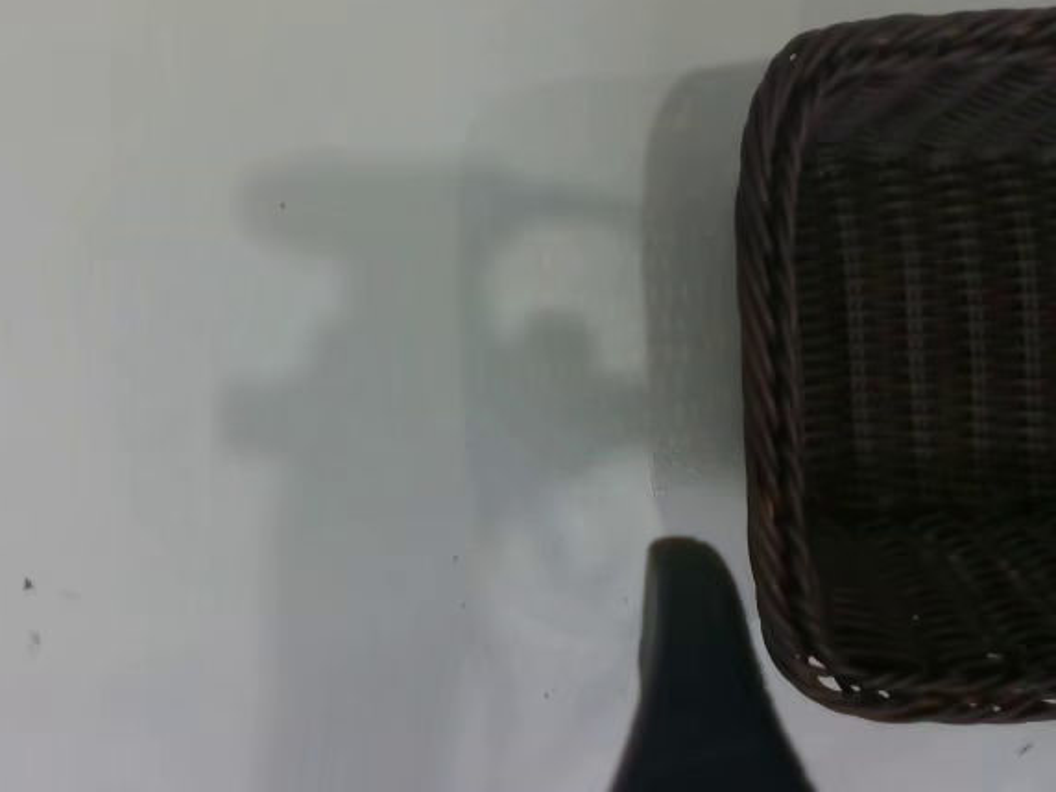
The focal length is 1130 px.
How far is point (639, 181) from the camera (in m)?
0.418
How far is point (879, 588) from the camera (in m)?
0.367
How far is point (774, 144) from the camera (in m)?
0.317
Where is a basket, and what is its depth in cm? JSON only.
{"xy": [909, 368], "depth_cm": 41.0}
